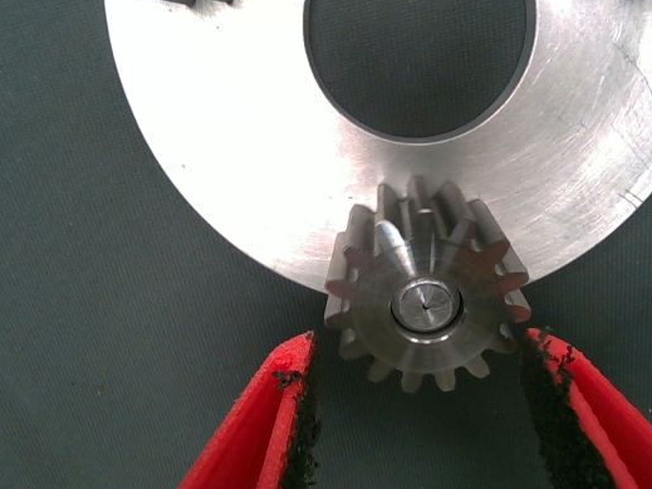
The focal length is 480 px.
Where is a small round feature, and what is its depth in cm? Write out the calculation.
Pixel: (426, 306)
Opposite edges: (392, 306), (459, 306)
Size in pixels = 459 − 392 = 67 px
Real size ≈ 1.3 cm
Depth = focal length × real size ÷ size in pixels = 480 × 1.3 ÷ 67 = 9.3 cm
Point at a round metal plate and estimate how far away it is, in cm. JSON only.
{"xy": [604, 104], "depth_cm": 11.0}
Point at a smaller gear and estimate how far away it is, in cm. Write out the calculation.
Pixel: (426, 279)
Opposite edges: (327, 284), (523, 284)
Size in pixels = 523 − 327 = 196 px
Real size ≈ 3.7 cm
Depth = focal length × real size ÷ size in pixels = 480 × 3.7 ÷ 196 = 9.1 cm
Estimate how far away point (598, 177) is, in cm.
11.6
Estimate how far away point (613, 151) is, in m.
0.113
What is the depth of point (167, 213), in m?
0.126
